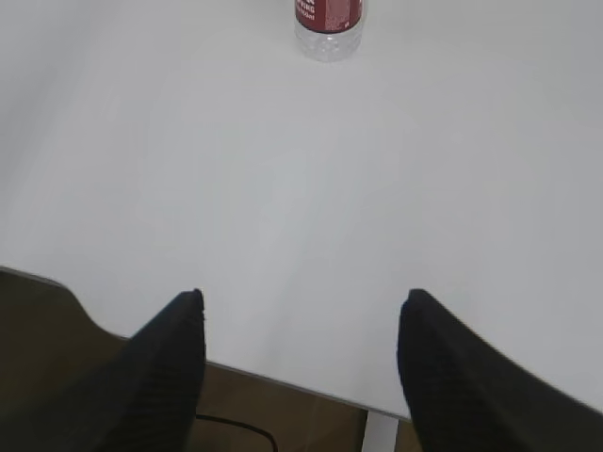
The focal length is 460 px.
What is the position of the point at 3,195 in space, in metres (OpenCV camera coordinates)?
(-0.247, -0.011, 0.383)

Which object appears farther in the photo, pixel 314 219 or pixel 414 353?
pixel 314 219

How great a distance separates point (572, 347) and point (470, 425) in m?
0.289

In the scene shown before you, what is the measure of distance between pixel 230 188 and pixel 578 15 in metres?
0.402

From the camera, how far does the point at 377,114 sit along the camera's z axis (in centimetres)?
42.0

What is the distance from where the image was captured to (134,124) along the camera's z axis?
1.369ft

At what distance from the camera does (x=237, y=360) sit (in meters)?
0.317

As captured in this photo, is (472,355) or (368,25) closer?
(472,355)

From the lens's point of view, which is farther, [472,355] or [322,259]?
[322,259]

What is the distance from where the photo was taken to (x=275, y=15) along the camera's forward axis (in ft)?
1.592

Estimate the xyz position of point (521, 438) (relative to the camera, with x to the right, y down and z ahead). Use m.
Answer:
(0.031, 0.033, 0.066)

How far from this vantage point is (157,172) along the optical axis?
0.392 meters

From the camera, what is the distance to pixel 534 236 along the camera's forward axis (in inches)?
14.15

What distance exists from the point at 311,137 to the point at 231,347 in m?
0.190

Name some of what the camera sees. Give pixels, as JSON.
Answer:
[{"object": "black cable", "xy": [239, 425]}]

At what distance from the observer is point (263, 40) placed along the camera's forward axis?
18.41 inches

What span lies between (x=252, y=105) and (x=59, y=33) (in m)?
0.224

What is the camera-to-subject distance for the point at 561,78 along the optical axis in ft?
1.438
